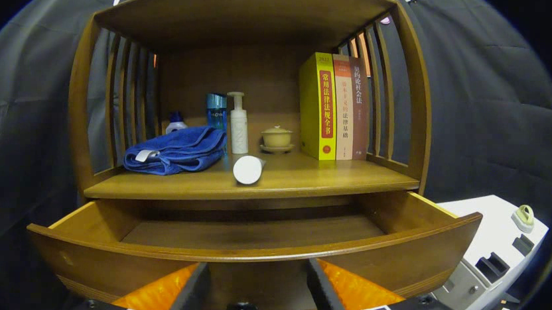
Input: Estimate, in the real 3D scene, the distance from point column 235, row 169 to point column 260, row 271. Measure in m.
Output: 0.158
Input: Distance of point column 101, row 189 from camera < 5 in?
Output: No
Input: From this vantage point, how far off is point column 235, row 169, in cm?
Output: 26.7
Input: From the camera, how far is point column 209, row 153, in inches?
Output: 14.6
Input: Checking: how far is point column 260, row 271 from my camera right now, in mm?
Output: 137
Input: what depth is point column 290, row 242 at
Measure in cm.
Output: 33.2
